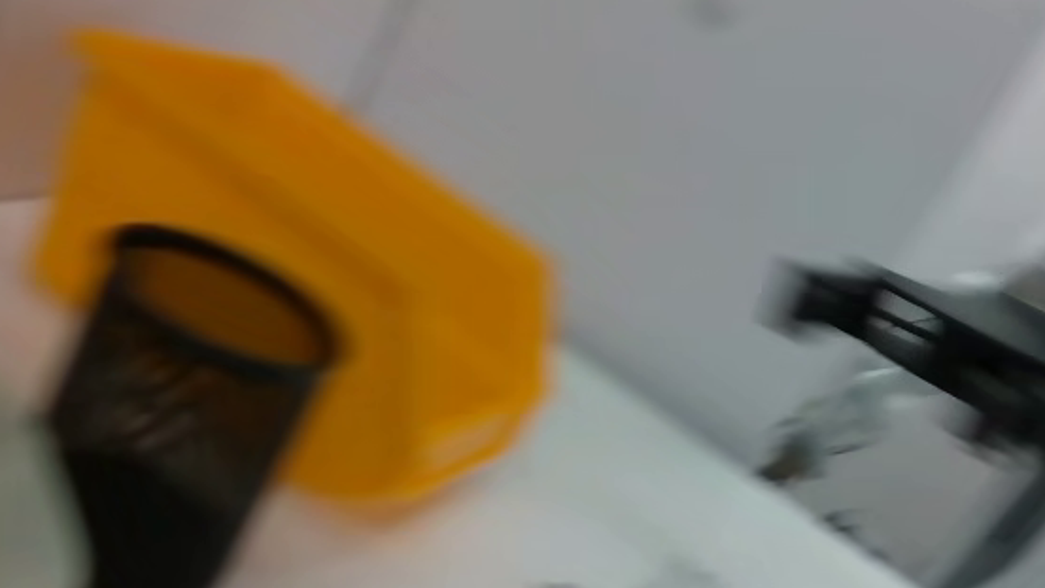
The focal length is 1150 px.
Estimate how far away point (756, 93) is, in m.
0.81
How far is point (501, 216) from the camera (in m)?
0.87
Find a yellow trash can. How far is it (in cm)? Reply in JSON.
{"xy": [203, 142], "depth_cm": 45.8}
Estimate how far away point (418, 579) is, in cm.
48.6
